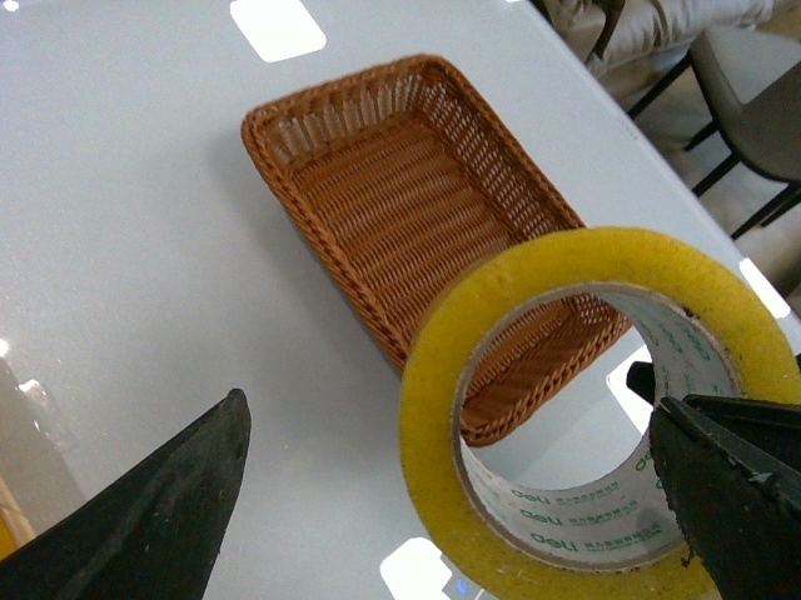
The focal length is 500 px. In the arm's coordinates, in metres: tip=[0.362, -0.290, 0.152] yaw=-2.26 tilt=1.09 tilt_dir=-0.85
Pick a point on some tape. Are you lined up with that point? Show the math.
Tape: at (598, 540)
Spot straight below the gripper: (402, 445)
Offset right in the image ≈ 0.061 m
Offset up in the image ≈ -0.019 m
Image right, in the arm's axes = (cos(yaw), sin(yaw)) = (cos(-2.26), sin(-2.26)) = (-0.636, -0.772)
Image up, in the arm's axes = (-sin(yaw), cos(yaw)) = (0.772, -0.636)
Move = offset right × image right + offset up × image up = 0.061 × (-0.636, -0.772) + (-0.019) × (0.772, -0.636) = (-0.053, -0.035) m
Target = tip + move = (0.362, -0.290) + (-0.053, -0.035) = (0.309, -0.325) m
Length of the move = √((-0.053)² + (-0.035)²) = 0.064 m
Lined up (within 0.02 m)? 0.064 ≥ 0.02, so no
